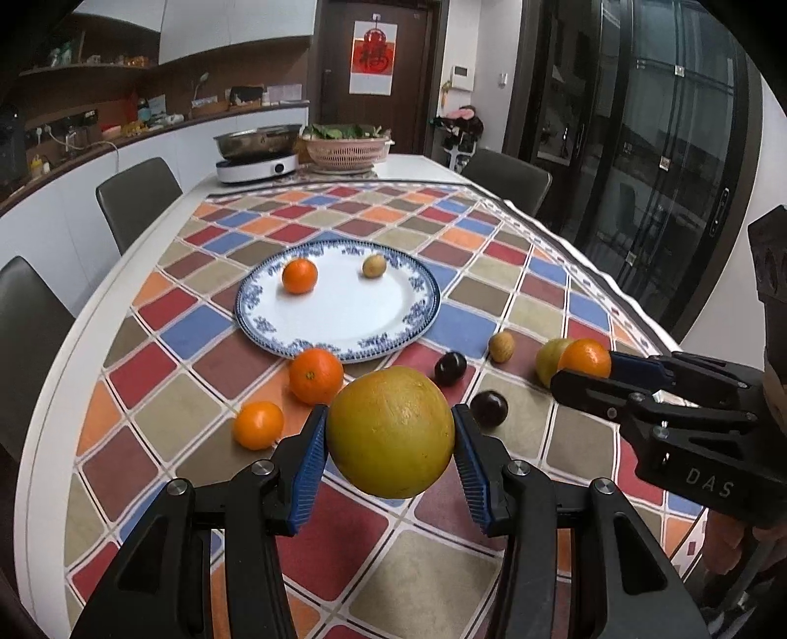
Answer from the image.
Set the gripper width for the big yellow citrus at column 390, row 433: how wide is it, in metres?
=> About 0.045 m, judging by the image.
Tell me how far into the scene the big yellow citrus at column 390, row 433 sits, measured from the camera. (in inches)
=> It's about 3.5 in away.
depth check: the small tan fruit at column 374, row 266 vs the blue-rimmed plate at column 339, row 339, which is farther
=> I'd go with the small tan fruit.
